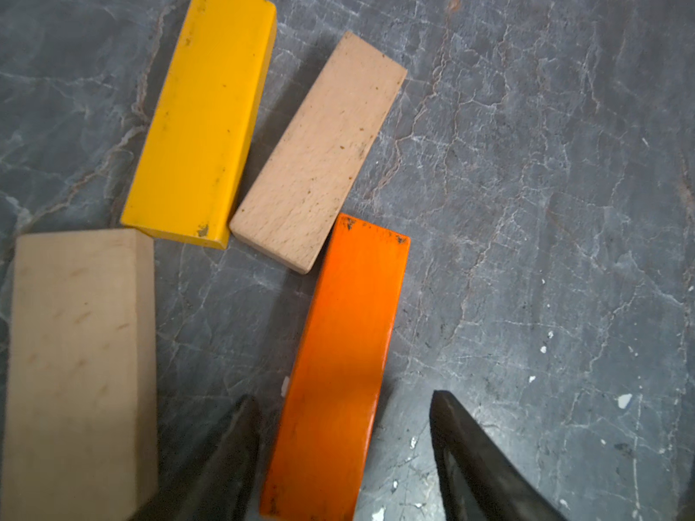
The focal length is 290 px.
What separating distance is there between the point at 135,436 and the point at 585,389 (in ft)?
0.56

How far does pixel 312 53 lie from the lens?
0.405 feet

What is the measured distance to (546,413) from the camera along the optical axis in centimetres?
12.4

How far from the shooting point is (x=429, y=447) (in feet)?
0.27

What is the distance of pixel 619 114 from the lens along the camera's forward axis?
164 millimetres

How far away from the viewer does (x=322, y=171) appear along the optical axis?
0.336 feet

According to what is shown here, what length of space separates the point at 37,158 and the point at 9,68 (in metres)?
0.03

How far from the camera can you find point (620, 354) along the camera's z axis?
5.44 inches

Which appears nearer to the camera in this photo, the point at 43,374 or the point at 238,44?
the point at 43,374

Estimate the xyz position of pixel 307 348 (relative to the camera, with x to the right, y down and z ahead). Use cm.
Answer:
(-1.2, 2.4, 8.8)

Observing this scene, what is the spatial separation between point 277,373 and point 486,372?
3.26 inches

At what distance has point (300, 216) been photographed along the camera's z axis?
0.10m

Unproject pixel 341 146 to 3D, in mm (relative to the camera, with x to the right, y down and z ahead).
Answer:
(-2, -39, 105)

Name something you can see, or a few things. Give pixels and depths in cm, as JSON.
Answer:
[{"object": "orange block", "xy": [348, 316], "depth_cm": 9.2}]

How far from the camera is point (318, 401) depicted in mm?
85

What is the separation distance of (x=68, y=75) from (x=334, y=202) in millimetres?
102

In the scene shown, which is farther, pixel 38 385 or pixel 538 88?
pixel 538 88

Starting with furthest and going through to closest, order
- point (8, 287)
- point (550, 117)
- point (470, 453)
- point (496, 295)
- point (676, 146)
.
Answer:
1. point (676, 146)
2. point (550, 117)
3. point (496, 295)
4. point (8, 287)
5. point (470, 453)
